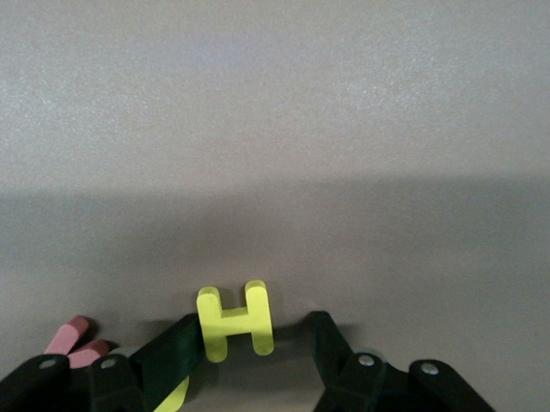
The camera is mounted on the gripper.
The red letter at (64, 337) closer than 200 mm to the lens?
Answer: yes
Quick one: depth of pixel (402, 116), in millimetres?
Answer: around 135 mm
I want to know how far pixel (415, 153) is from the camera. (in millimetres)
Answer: around 138 mm
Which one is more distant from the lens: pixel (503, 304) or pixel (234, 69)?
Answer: pixel (503, 304)
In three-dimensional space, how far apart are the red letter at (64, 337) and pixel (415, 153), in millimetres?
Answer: around 163 mm
